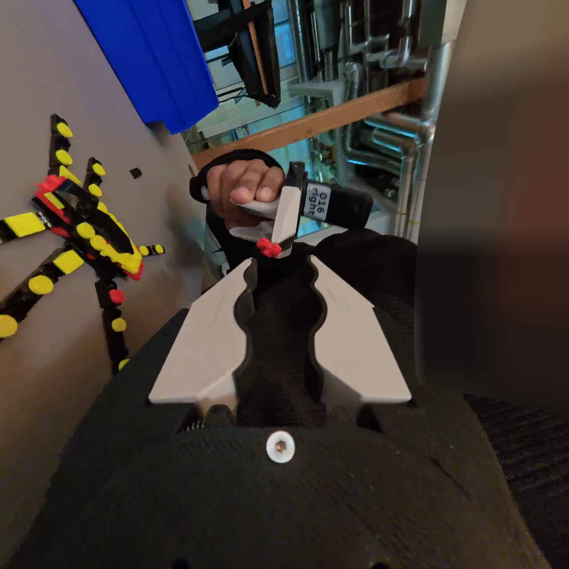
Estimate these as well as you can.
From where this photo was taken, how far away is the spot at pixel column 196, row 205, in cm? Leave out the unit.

43.9

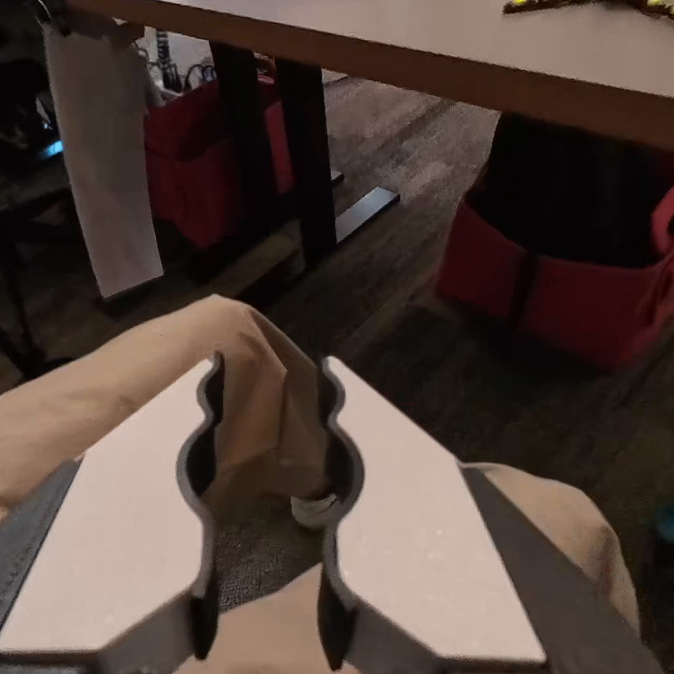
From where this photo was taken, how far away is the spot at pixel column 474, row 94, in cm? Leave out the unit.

45.3

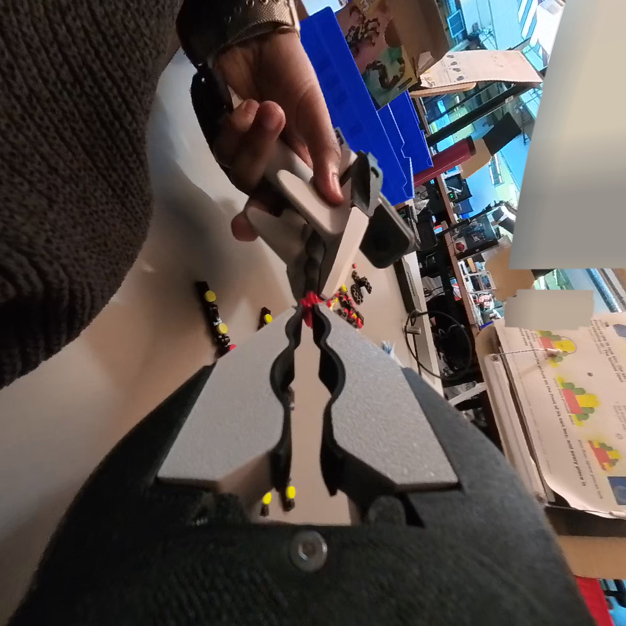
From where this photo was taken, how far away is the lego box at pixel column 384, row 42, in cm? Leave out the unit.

50.9

